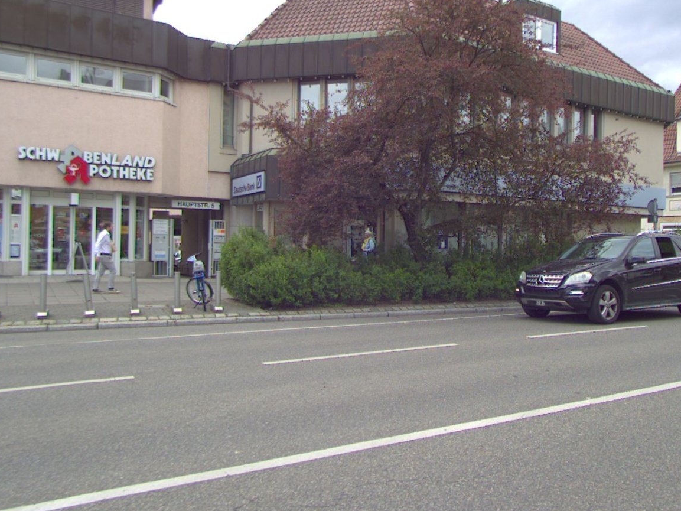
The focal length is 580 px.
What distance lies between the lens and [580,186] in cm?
1554

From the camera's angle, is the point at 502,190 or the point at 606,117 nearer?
the point at 502,190

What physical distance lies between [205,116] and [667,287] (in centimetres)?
1584

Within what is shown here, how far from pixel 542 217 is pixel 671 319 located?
5920 mm

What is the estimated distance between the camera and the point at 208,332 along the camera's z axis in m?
9.22

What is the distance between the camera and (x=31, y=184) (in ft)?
59.9

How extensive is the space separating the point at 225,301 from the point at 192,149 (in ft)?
32.6

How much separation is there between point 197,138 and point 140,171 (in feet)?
9.01

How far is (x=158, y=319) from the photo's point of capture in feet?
36.2

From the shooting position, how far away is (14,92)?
686 inches

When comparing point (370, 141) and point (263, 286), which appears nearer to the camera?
point (263, 286)

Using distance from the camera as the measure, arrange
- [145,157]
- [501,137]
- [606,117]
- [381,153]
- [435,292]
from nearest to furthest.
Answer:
[381,153]
[435,292]
[501,137]
[145,157]
[606,117]

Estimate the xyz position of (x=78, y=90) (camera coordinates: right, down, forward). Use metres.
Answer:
(-8.28, -5.01, 18.32)

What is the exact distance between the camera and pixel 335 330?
30.5ft

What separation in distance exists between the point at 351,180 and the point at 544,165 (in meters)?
6.34

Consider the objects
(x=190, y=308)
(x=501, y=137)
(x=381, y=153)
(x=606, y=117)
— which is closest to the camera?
(x=190, y=308)

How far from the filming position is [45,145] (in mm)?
17809

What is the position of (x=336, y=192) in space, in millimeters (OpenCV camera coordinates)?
(-97, -1416, 13539)

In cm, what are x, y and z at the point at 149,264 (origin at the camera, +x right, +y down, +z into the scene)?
(-686, 30, 2098)

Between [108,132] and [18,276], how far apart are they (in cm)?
520

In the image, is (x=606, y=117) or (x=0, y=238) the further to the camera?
(x=606, y=117)

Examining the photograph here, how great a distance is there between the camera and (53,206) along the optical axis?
18.5 meters

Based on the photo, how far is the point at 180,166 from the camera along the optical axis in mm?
20804
